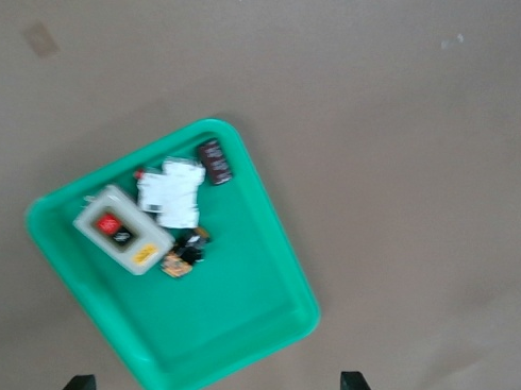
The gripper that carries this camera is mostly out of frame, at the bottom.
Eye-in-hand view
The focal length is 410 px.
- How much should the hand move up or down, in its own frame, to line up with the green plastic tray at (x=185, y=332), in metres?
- Shift 0.123 m down.
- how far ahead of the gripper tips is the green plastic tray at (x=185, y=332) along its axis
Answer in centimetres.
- 40.4 cm ahead.
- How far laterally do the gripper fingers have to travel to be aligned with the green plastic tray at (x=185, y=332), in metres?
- Best guess: 0.076 m left.
